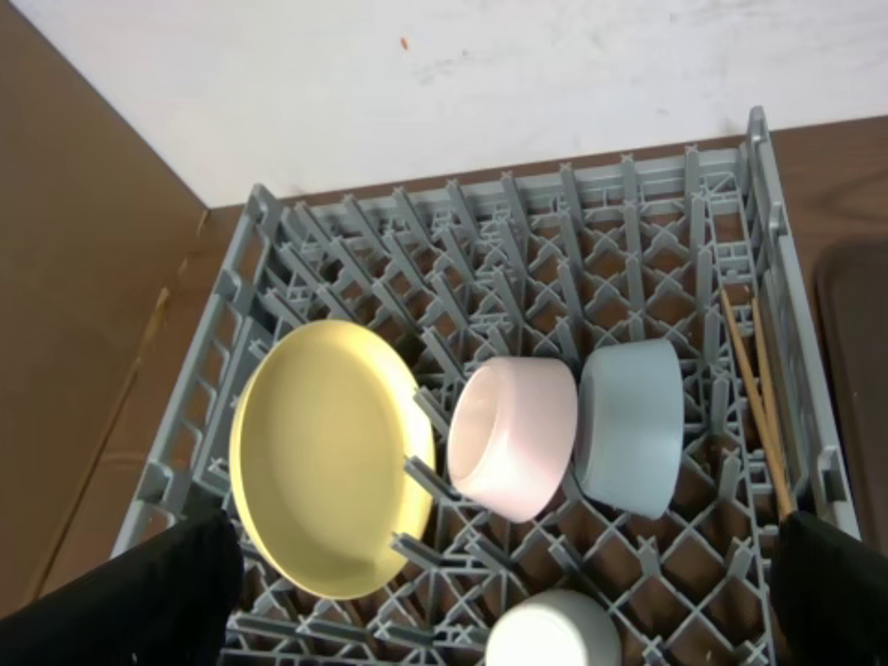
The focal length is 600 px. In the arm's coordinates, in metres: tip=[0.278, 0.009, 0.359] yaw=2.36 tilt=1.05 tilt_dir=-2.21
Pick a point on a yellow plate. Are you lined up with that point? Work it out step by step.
Yellow plate: pixel (330, 419)
Going straight down, the gripper lands: below the image
Error right in the image ≈ -0.183 m
Error up in the image ≈ 0.157 m
Image right, in the arm's axes = (cos(yaw), sin(yaw)) = (cos(2.36), sin(2.36)) = (-0.710, 0.704)
Image up, in the arm's axes = (-sin(yaw), cos(yaw)) = (-0.704, -0.710)
Move = error right × image right + error up × image up = -0.183 × (-0.710, 0.704) + 0.157 × (-0.704, -0.710) = (0.019, -0.240) m
Goal = tip + move = (0.278, 0.009) + (0.019, -0.240) = (0.297, -0.231) m
Distance to move = √(0.019² + (-0.240)²) = 0.241 m
Lined up (within 0.02 m)? 0.241 ≥ 0.02, so no
